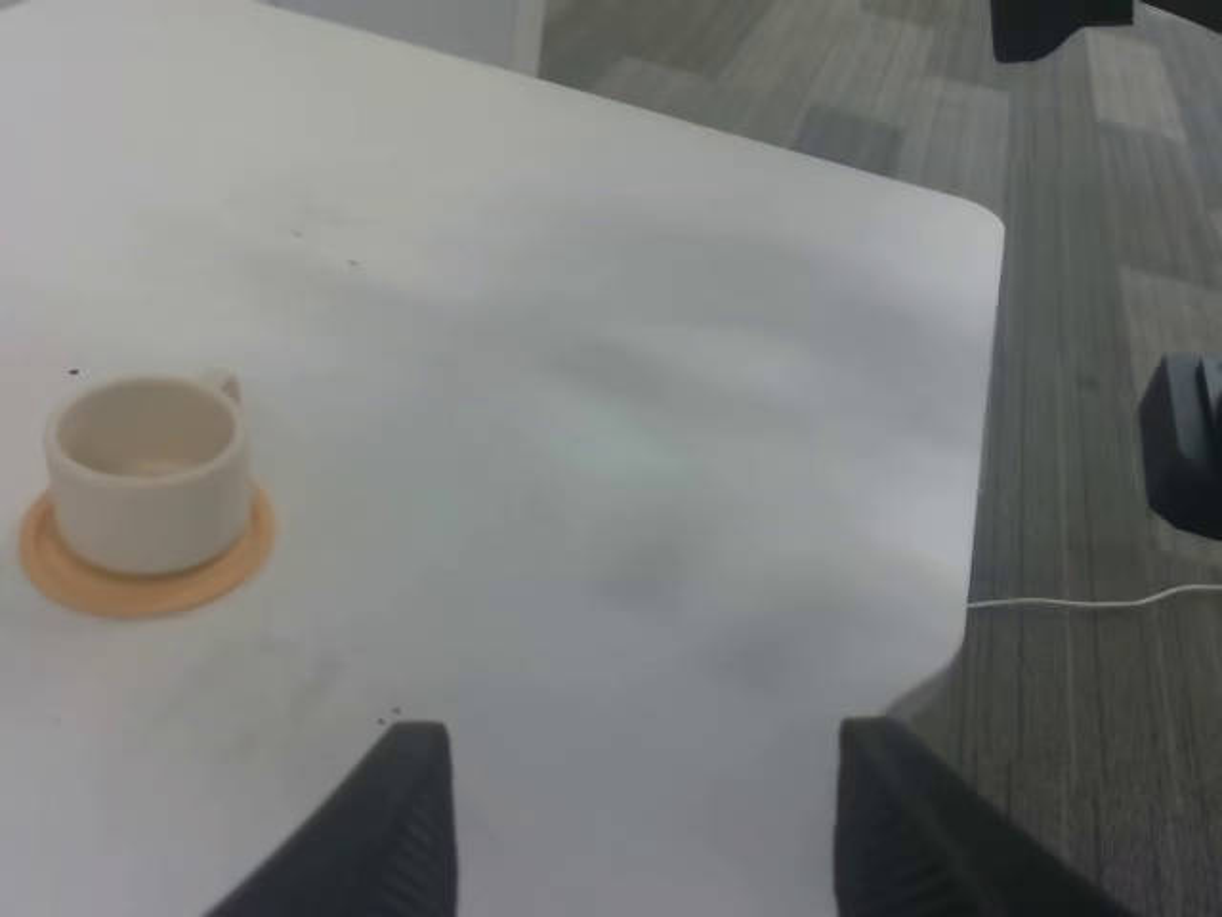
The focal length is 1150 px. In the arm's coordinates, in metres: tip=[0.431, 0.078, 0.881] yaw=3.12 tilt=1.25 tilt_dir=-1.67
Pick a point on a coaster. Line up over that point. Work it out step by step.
Coaster: at (69, 581)
Going straight down, the gripper lands: below the image
Offset right in the image ≈ -0.124 m
Offset up in the image ≈ 0.154 m
Image right, in the arm's axes = (cos(yaw), sin(yaw)) = (cos(3.12), sin(3.12)) = (-1.000, 0.022)
Image up, in the arm's axes = (-sin(yaw), cos(yaw)) = (-0.022, -1.000)
Move = offset right * image right + offset up * image up = -0.124 * (-1.000, 0.022) + 0.154 * (-0.022, -1.000) = (0.121, -0.157) m
New position = tip + move = (0.431, 0.078) + (0.121, -0.157) = (0.552, -0.079) m
Distance to move = sqrt(0.121^2 + (-0.157)^2) = 0.198 m
Lined up before the move (within 0.02 m)? 0.198 >= 0.02, so no
